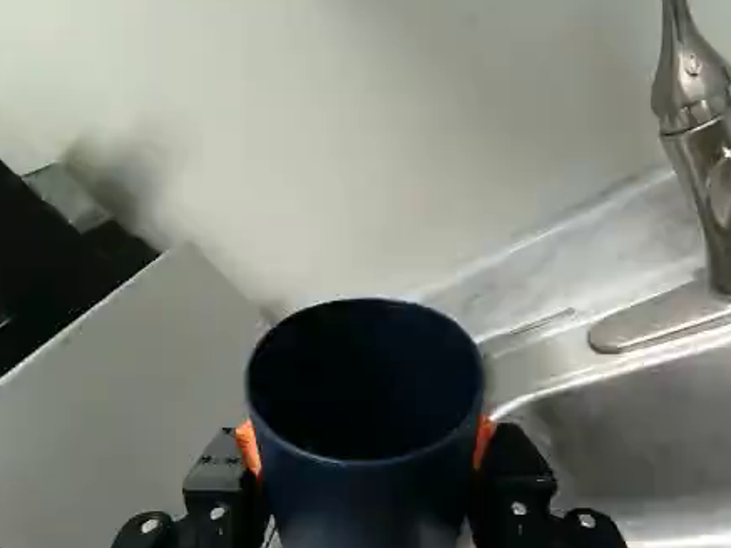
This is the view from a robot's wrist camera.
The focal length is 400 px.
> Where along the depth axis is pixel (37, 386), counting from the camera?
around 314 mm
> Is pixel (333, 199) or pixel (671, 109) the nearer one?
pixel (671, 109)
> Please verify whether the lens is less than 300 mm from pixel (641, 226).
no
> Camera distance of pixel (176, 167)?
around 546 mm
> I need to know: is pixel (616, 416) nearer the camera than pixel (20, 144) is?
yes
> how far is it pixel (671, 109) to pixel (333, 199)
around 334 mm
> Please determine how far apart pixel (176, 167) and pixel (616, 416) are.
around 585 mm
